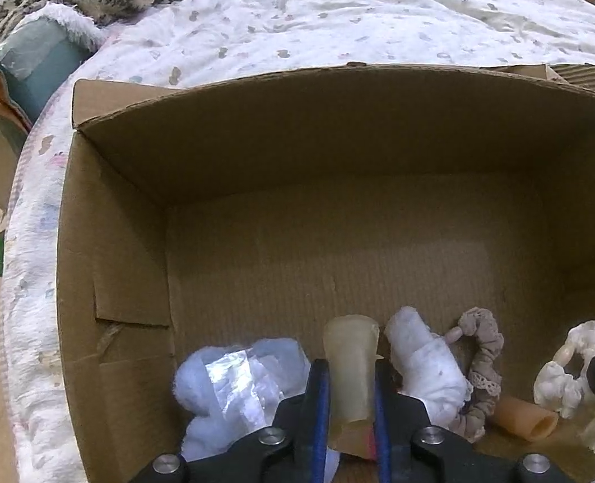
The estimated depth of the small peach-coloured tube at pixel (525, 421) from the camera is 137 mm.
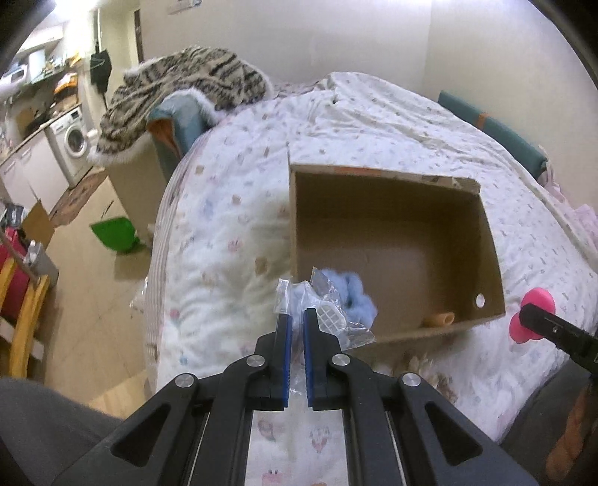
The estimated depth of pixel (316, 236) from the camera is 333 mm.
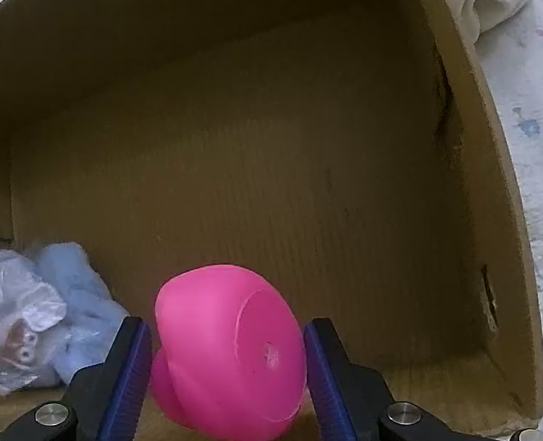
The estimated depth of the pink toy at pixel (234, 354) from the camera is 94 mm.
